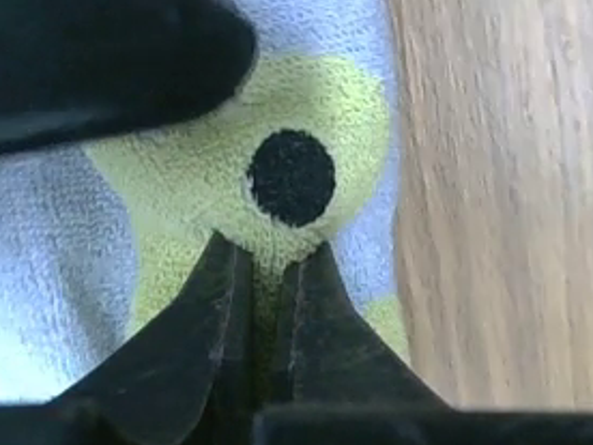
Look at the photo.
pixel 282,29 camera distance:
13.5 centimetres.
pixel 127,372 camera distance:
8.8 centimetres.
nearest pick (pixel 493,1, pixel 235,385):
Pixel 235,385.
